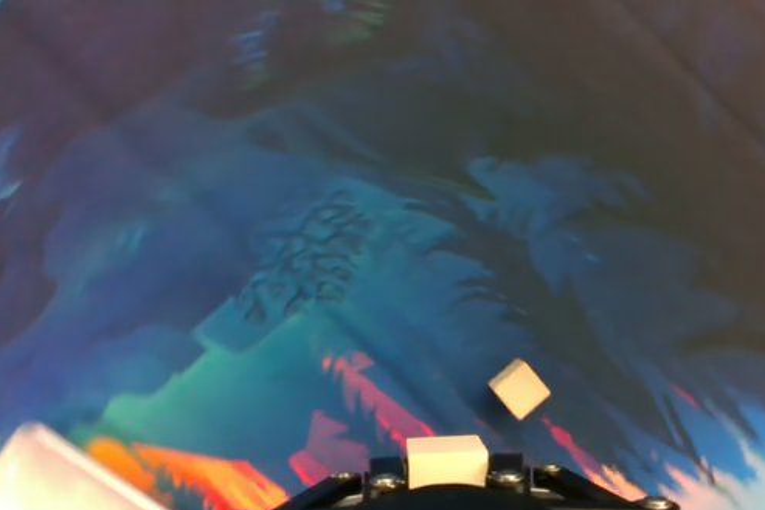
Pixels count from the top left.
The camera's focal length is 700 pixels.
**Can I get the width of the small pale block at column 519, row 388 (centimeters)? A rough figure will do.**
approx. 2 centimeters

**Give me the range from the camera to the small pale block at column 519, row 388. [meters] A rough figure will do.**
approx. 0.33 meters

